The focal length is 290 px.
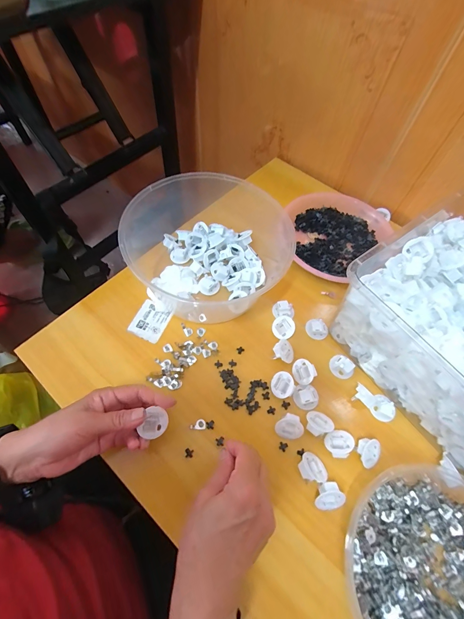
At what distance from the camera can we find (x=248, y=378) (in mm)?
394

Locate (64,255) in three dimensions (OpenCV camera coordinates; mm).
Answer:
(-364, -119, 631)

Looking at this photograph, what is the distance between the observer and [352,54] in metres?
0.43

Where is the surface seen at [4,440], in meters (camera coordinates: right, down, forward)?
(-0.220, 0.125, 0.286)

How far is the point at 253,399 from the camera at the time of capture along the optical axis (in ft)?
1.25

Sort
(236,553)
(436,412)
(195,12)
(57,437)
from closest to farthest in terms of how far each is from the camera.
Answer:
(236,553) < (57,437) < (436,412) < (195,12)

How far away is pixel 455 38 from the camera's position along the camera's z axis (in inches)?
13.93

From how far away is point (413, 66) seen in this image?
0.40 meters

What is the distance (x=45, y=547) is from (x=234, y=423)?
0.22 m

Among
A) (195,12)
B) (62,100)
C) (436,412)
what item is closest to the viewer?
(436,412)

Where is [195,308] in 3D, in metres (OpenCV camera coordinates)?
(-0.053, -0.002, 0.424)

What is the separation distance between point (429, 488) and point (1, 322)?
1.09m

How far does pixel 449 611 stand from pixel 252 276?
0.41m

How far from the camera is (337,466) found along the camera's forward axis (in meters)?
0.35

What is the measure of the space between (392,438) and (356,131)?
493 millimetres

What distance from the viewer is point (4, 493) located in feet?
0.94

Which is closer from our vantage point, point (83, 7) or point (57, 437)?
point (57, 437)

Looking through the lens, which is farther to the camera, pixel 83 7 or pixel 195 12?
pixel 195 12

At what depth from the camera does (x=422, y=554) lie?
307 millimetres

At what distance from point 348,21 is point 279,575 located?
2.300ft

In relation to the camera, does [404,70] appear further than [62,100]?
No

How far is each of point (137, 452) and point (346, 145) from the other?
604 millimetres

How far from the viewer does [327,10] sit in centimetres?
42.0
